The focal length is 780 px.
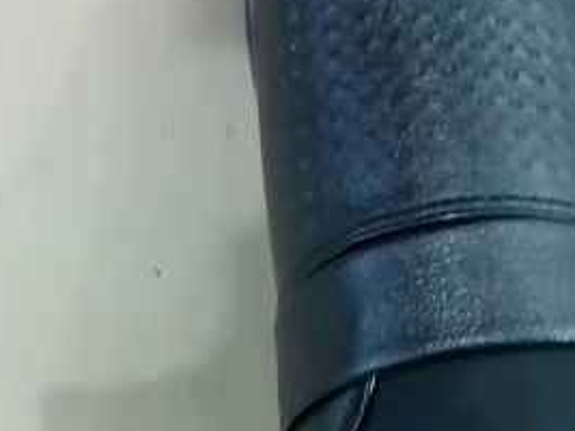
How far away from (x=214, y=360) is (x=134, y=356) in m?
0.02

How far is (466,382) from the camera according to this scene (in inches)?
4.54

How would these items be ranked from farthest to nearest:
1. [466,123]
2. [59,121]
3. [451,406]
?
[59,121], [466,123], [451,406]

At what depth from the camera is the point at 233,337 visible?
20.4 cm

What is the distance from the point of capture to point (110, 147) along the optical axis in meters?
0.19

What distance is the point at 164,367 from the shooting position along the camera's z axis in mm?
203

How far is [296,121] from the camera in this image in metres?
0.15

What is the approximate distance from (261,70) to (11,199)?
0.07 meters

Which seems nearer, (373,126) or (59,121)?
(373,126)

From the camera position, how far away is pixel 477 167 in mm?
132

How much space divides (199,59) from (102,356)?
82mm

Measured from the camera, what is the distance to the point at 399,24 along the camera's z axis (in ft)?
0.47

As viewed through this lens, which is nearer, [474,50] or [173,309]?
[474,50]

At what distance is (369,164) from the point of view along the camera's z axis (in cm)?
13.8

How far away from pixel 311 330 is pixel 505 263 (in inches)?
1.36

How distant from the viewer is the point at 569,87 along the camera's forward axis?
144 millimetres

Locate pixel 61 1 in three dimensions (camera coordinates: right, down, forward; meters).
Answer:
(-0.056, -0.055, 0.187)

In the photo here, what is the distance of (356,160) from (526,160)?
0.03 m

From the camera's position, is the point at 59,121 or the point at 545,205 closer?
the point at 545,205

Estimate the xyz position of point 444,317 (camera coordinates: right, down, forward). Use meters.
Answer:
(0.025, 0.015, 0.119)

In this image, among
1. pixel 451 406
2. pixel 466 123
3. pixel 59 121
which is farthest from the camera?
pixel 59 121

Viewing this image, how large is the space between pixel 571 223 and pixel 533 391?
0.103 feet

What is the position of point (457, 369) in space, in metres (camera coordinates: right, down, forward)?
(0.026, 0.023, 0.116)
